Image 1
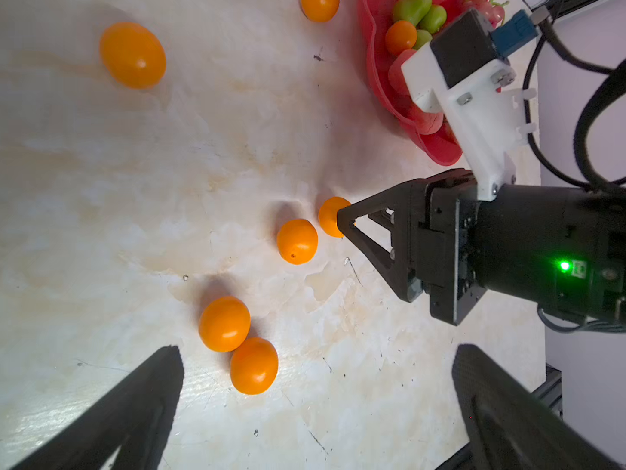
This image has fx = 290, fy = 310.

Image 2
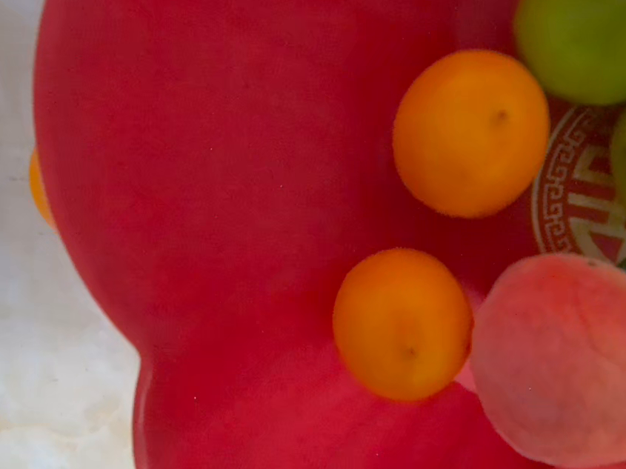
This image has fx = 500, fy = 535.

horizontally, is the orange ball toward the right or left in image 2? right
